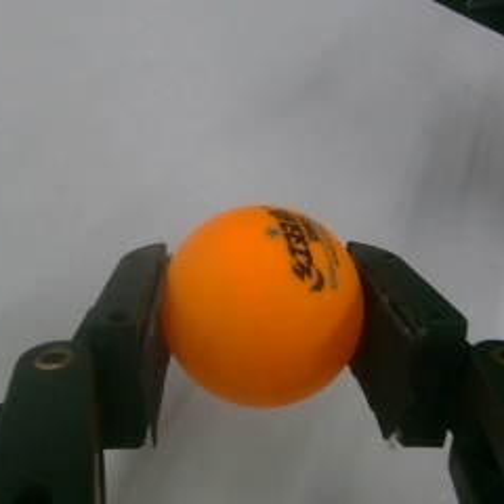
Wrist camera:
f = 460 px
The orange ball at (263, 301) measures 3.3 centimeters across.
